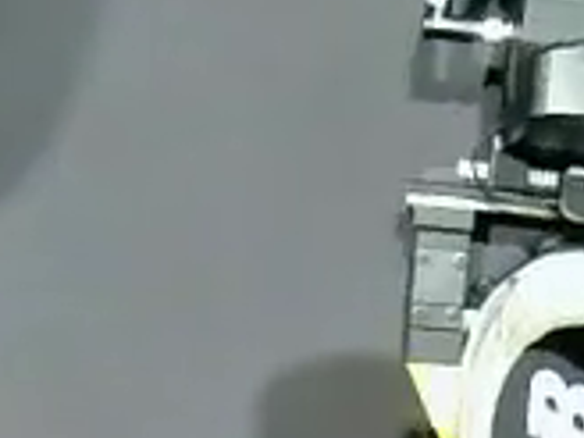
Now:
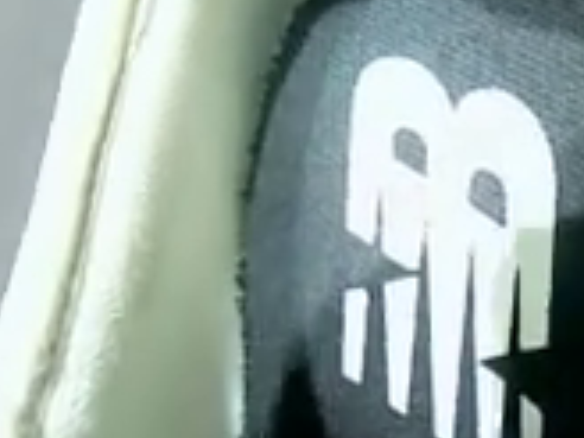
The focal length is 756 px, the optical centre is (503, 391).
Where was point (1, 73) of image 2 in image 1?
[227, 270]
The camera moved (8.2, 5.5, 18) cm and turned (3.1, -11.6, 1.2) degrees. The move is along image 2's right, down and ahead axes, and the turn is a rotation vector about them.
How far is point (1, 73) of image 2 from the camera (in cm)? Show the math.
In image 1: (227, 270)
Lens distortion: too large to triangulate
Depth ~ 16.3 cm
